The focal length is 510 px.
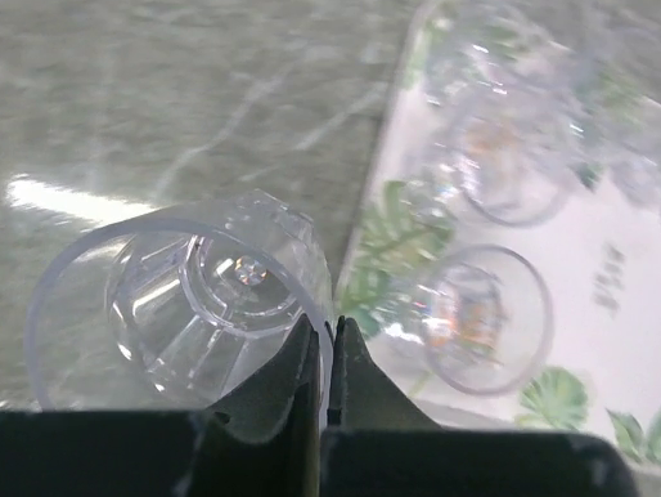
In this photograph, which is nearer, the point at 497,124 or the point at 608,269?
the point at 497,124

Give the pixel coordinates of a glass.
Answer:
(187,296)

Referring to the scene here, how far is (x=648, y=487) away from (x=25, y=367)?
1.637 feet

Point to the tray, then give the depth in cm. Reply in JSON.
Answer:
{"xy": [587, 341], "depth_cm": 40.2}

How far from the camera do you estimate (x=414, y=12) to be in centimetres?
37.8

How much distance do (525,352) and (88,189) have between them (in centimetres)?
32.6

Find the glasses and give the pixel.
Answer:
(479, 317)

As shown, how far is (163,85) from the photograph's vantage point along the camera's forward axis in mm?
318

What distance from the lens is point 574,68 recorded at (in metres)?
0.42

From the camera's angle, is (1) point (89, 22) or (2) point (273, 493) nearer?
(2) point (273, 493)

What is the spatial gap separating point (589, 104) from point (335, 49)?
22.6 cm

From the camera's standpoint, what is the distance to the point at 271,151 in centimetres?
33.7

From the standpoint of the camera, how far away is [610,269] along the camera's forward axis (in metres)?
0.41

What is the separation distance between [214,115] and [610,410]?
39.0 cm

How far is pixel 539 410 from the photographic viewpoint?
385 mm

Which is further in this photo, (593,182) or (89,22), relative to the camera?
(593,182)

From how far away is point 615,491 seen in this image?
0.03 metres

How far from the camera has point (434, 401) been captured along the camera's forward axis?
1.175 ft

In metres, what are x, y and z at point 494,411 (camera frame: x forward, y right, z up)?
(0.373, 0.125, -0.124)

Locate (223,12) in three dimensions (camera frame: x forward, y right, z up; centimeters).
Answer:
(33.3, -6.9, 15.3)
